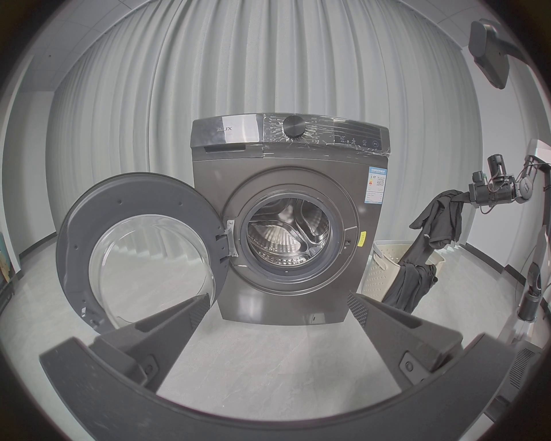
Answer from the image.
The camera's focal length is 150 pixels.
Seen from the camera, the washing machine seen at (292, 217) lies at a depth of 29.5 inches.
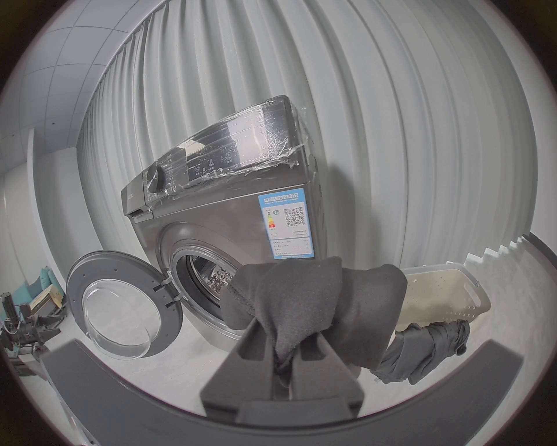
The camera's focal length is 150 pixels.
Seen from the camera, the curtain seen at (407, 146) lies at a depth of 21.7 inches.
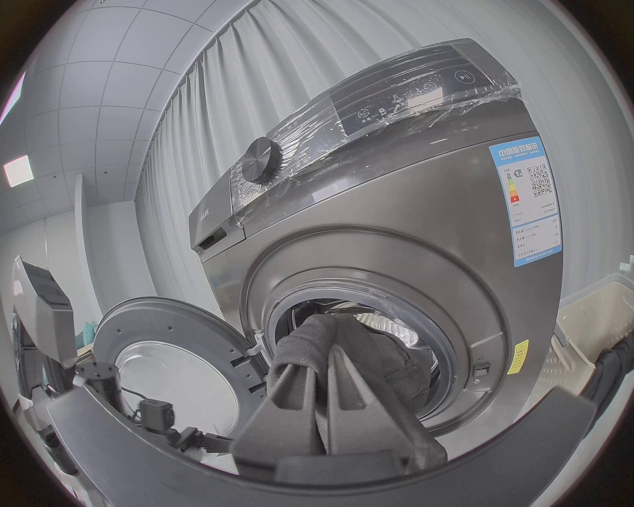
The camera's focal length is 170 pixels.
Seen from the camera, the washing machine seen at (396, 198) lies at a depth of 5.6 inches.
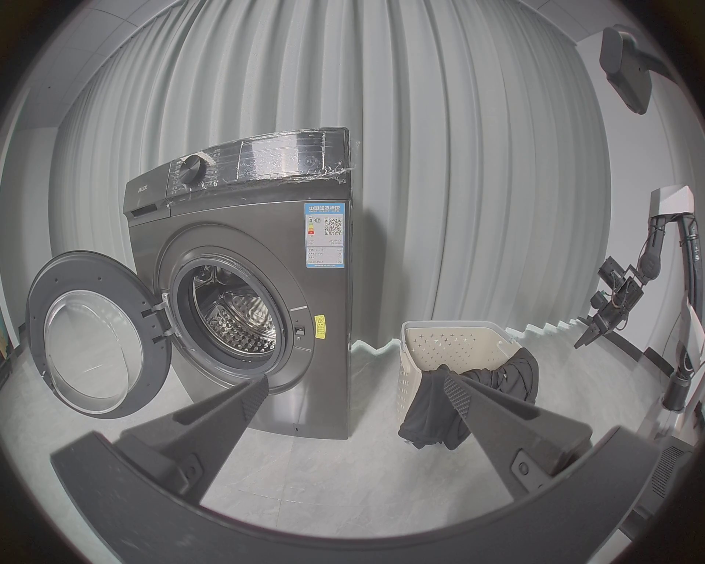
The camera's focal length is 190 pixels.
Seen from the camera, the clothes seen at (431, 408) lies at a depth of 15.5 inches.
